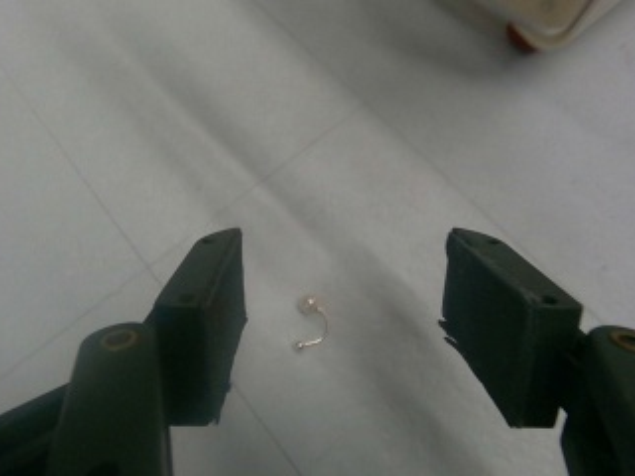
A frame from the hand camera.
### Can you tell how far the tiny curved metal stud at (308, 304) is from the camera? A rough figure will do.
approximately 13 centimeters

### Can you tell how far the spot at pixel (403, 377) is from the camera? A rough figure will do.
approximately 12 centimeters

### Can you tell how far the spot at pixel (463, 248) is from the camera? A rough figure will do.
approximately 9 centimeters

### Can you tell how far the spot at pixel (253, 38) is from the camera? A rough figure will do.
approximately 16 centimeters

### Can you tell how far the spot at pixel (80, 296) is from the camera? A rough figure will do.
approximately 13 centimeters

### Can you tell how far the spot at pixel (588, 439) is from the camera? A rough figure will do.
approximately 6 centimeters

